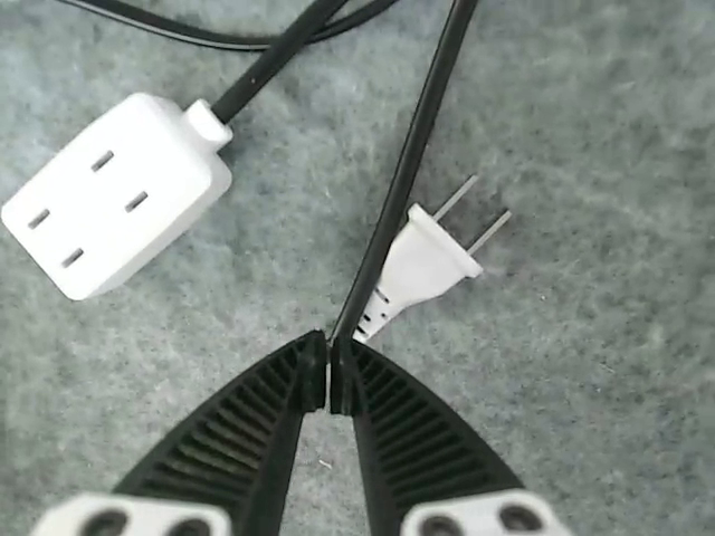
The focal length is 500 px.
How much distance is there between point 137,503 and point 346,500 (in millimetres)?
96

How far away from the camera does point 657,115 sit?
12.9 cm

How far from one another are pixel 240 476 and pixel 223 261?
7.2cm

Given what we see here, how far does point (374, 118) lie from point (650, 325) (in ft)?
0.311

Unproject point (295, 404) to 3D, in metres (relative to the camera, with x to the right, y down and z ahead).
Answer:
(-0.016, 0.029, 0.107)

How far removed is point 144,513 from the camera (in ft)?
0.234

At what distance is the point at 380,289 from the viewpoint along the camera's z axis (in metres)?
0.134

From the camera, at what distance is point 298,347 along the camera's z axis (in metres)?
0.118

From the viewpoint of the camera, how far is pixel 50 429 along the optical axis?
0.514 ft

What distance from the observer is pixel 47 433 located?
157mm

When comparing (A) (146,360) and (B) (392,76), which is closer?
(B) (392,76)

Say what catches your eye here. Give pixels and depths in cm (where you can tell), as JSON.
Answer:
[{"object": "white two-prong plug", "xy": [430, 262], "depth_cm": 12.9}, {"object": "thin black cable", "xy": [408, 169]}]

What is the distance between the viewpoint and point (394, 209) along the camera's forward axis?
13.3 centimetres

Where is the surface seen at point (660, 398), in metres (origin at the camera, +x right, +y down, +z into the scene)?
(0.084, 0.037, 0.145)

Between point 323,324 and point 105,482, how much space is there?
3.47 inches

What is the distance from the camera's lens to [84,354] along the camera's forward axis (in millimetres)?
151
